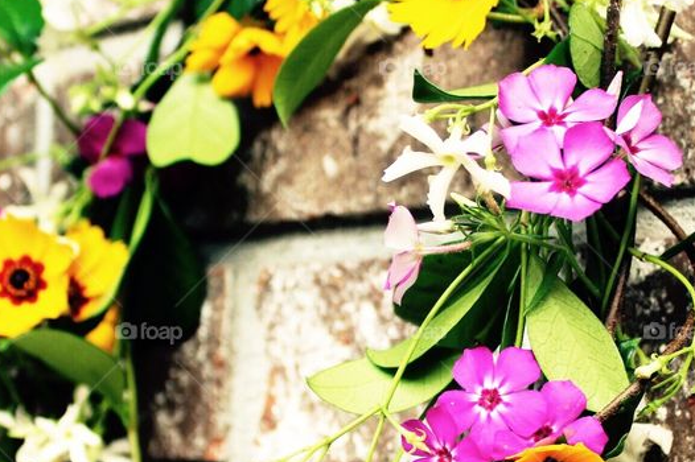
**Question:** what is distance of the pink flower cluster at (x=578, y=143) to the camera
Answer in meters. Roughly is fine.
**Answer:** 0.39m

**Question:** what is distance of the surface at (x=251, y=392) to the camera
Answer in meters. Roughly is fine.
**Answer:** 0.50m

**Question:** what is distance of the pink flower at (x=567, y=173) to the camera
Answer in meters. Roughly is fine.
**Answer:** 0.39m

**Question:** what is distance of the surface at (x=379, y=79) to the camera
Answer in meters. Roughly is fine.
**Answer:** 0.48m

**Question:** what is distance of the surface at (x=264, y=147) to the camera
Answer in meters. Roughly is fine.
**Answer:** 0.50m

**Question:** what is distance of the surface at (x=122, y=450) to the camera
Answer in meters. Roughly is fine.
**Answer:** 0.51m

